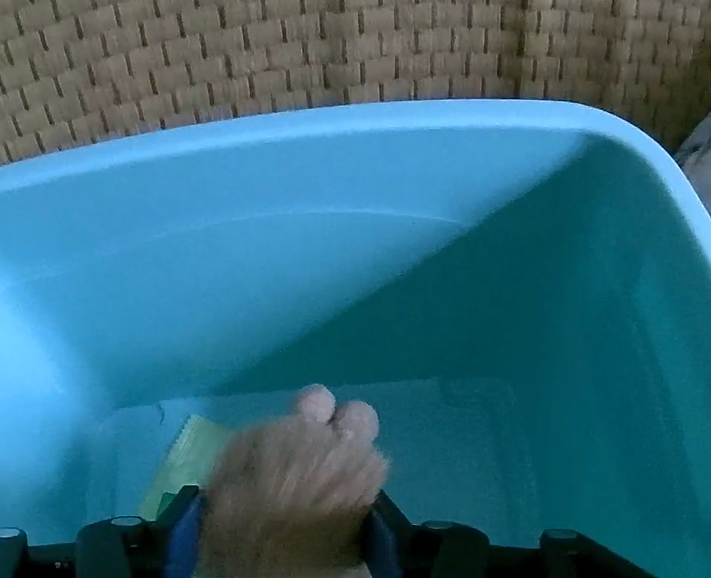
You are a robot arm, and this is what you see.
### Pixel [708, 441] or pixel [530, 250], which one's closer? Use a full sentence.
Checking pixel [530, 250] against pixel [708, 441], the one with less depth is pixel [708, 441].

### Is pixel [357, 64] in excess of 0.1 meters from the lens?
Yes

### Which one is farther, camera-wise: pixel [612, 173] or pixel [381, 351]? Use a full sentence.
Of pixel [612, 173] and pixel [381, 351], the one sitting further away is pixel [381, 351].

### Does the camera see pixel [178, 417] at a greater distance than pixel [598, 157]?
Yes

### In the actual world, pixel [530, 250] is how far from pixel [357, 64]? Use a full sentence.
From pixel [530, 250] to pixel [357, 64] it is 0.115 meters.

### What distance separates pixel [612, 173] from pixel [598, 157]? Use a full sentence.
distance from pixel [612, 173] to pixel [598, 157] is roughly 0.007 meters

